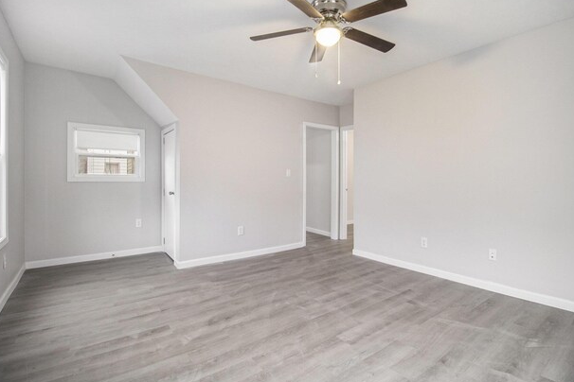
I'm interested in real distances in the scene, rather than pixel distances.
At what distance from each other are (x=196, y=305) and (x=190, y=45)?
102 inches

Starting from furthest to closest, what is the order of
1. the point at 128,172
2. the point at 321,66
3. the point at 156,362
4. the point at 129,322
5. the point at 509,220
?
the point at 128,172, the point at 321,66, the point at 509,220, the point at 129,322, the point at 156,362

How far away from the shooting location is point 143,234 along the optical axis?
14.4 feet

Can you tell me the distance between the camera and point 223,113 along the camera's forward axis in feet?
13.1

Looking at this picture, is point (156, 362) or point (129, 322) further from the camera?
point (129, 322)

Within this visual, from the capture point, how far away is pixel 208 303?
8.78 feet

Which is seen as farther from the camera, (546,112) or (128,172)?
(128,172)

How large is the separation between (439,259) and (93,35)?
14.5ft

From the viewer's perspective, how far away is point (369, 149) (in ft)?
13.6

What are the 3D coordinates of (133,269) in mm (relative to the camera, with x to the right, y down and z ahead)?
(-1957, 992, 3680)

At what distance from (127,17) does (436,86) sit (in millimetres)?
3255

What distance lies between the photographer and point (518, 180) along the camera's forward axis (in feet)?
8.97

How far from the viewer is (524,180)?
8.86 feet

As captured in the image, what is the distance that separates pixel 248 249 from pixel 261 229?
1.18 ft

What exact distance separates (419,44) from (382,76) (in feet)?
2.87

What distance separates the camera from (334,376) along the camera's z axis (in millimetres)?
1689

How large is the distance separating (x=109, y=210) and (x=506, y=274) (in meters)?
4.92

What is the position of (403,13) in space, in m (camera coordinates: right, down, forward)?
(0.97, -1.47, 2.34)

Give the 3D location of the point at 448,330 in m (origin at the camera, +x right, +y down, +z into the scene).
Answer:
(1.24, 1.07, 2.19)

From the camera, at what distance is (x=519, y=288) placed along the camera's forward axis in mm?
2761

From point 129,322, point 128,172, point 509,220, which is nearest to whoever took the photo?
point 129,322

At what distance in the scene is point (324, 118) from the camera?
5122 mm

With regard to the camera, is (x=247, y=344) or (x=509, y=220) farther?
(x=509, y=220)
